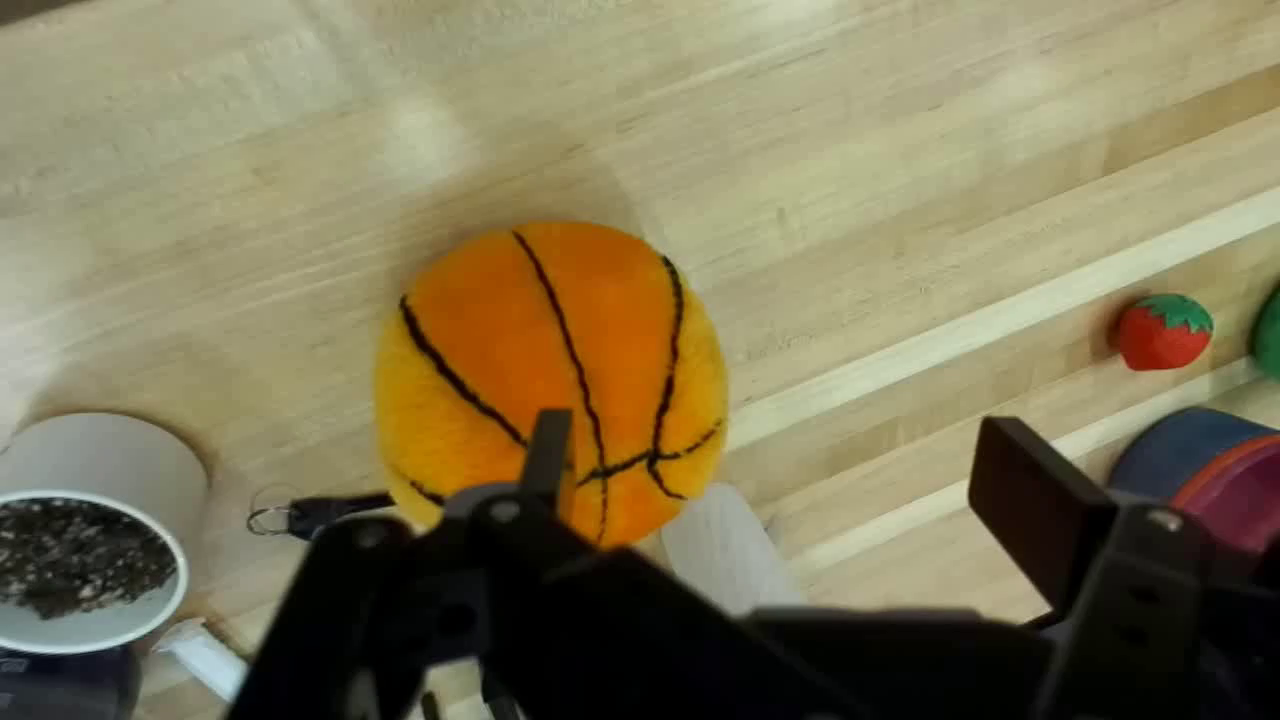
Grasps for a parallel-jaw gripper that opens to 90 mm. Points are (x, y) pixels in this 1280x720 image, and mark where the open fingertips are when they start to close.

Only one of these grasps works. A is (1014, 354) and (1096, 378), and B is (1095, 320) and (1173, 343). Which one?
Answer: B

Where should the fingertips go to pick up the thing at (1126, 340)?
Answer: [[1096, 387], [1202, 264]]

